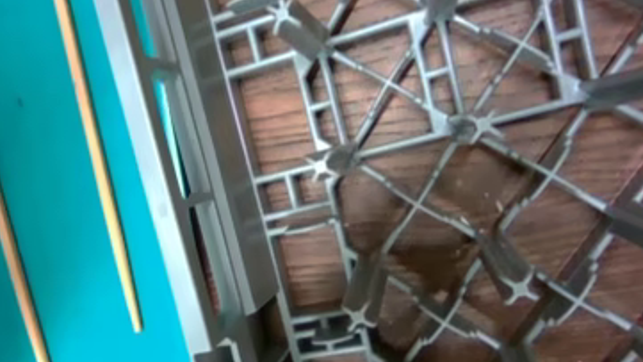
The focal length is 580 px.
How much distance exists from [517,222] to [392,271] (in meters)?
0.059

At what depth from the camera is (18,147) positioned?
0.311 m

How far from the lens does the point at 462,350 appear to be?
0.283 m

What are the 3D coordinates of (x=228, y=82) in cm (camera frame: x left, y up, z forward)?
(4.5, 4.6, 27.5)

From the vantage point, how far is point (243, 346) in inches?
8.93

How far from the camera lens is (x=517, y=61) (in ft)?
0.864

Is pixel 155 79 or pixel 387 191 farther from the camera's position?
pixel 387 191

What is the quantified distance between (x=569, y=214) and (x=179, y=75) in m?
0.179

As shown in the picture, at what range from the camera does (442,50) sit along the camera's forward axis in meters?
0.261

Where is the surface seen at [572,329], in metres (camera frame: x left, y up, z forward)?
(-0.113, -0.068, 0.275)

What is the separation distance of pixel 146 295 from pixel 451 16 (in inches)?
8.03

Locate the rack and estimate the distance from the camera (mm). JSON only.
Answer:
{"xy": [478, 141], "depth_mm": 271}

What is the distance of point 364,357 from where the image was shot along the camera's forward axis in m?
0.288

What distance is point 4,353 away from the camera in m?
0.324

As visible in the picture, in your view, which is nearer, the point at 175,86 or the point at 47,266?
the point at 175,86

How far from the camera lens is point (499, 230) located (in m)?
0.267

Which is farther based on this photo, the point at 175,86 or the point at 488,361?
the point at 488,361

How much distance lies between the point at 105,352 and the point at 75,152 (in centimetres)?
11.5
